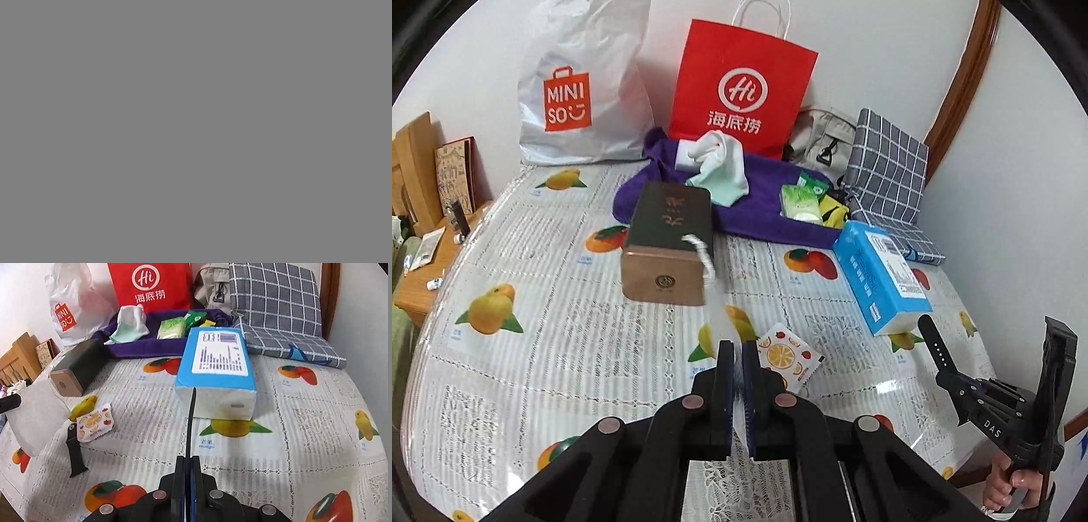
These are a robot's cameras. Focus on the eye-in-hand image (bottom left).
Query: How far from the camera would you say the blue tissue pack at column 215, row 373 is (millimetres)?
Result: 181 millimetres from the camera.
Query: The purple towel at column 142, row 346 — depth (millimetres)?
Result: Looks like 306 millimetres.
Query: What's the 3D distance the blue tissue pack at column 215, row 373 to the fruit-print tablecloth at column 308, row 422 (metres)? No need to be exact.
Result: 0.15 metres
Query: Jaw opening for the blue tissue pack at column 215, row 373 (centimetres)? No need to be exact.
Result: 9 centimetres wide.
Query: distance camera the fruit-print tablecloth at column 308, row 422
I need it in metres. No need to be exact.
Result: Roughly 0.19 metres from the viewpoint.
